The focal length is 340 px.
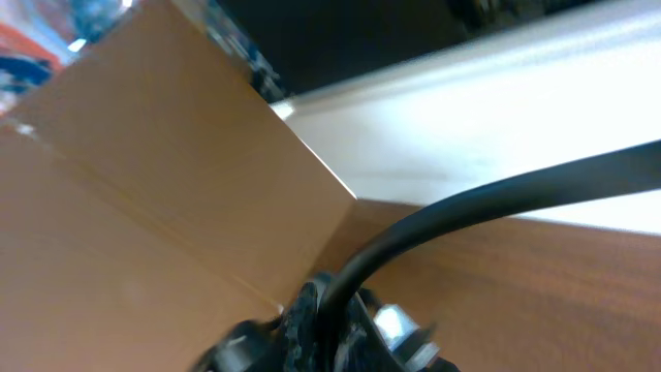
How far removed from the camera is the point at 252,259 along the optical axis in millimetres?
922

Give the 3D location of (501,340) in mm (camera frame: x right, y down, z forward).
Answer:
(300, 269, 574)

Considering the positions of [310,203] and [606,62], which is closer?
[606,62]

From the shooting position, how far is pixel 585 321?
0.519 m

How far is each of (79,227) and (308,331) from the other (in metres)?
0.801

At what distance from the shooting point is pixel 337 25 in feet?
2.362

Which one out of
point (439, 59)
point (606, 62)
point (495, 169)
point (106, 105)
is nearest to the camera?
point (606, 62)

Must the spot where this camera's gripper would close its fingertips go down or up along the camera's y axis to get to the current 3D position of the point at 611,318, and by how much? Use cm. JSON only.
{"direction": "down", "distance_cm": 16.8}

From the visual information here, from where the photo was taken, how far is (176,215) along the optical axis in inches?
31.34

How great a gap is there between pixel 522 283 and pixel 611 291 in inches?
5.05

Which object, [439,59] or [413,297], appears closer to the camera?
[439,59]

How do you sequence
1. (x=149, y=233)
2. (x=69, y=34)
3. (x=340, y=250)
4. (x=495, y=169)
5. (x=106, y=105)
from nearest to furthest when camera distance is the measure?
(x=495, y=169)
(x=106, y=105)
(x=149, y=233)
(x=340, y=250)
(x=69, y=34)

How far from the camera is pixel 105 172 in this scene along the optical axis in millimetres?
706

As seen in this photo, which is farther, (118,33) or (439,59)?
(118,33)

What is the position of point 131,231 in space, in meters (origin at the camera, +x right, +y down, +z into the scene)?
(-0.436, 0.105, 0.741)

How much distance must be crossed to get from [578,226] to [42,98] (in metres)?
1.046

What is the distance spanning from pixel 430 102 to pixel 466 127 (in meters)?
0.078

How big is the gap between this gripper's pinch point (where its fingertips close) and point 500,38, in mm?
488

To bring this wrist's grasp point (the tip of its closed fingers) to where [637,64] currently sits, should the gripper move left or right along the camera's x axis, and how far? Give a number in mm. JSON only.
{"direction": "right", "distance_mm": 349}

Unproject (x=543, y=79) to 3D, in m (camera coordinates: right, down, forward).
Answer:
(0.289, -0.141, 0.444)

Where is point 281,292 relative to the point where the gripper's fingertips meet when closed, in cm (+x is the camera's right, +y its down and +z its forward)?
(-13.5, 28.3, 88.9)

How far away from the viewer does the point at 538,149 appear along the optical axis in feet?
1.782

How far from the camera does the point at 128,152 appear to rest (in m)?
0.729

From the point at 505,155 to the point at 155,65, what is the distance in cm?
75.6

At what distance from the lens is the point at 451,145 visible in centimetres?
65.4

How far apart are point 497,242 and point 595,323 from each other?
0.218 meters

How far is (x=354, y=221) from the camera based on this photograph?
104.9cm
